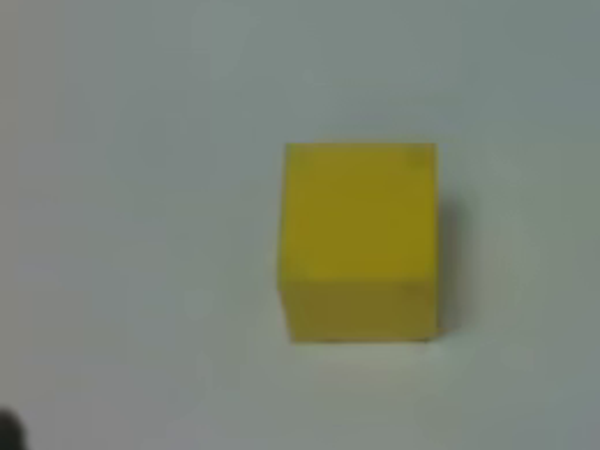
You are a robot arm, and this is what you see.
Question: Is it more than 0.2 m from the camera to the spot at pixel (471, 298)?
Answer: Yes

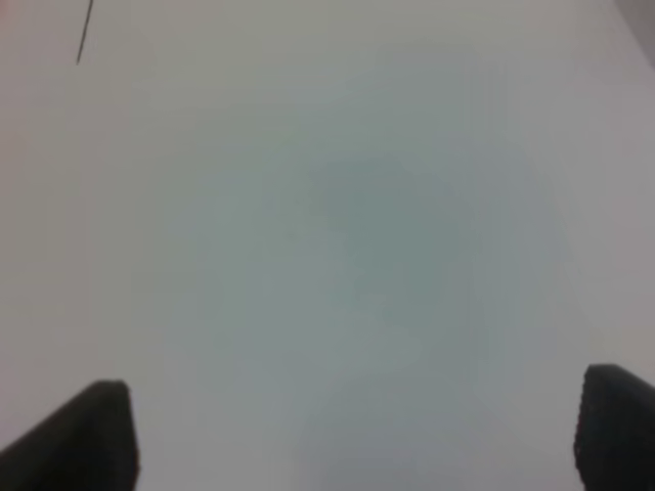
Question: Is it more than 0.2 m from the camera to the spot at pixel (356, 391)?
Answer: Yes

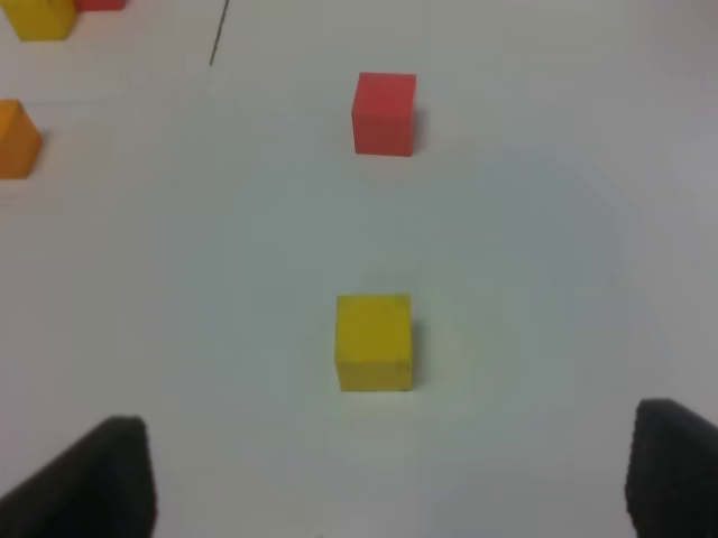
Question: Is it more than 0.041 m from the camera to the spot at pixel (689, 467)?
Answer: Yes

